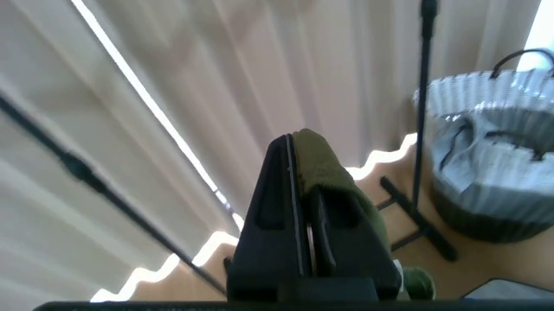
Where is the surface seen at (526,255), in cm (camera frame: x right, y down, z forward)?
(80.6, 32.5, 89.6)

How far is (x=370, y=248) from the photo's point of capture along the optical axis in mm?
76

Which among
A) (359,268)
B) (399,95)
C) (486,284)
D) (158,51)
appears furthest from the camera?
(399,95)

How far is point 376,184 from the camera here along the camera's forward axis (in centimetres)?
122.3

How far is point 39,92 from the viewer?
649 mm

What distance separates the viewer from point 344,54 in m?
0.885

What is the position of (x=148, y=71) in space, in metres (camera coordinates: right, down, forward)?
(-0.309, -0.205, 0.703)

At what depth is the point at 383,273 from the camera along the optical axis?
7.0cm

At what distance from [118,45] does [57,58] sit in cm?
15.4

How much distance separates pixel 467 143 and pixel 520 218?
0.359m

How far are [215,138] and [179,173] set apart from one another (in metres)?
0.168

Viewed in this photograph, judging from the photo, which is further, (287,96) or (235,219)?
(235,219)

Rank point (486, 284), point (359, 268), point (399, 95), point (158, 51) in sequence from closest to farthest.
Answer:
point (359, 268)
point (158, 51)
point (486, 284)
point (399, 95)

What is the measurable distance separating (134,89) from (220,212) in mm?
577

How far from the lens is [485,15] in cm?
100.0

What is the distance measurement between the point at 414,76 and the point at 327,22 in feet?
1.479

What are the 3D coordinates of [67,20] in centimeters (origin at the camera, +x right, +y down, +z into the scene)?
(-42.5, -27.6, 58.5)

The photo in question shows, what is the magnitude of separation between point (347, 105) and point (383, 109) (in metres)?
0.191

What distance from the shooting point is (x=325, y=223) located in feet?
0.277

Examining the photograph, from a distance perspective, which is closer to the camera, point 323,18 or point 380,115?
point 323,18

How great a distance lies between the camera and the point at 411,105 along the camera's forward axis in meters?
1.153

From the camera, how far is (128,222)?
1.029 meters

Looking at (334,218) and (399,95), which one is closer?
(334,218)
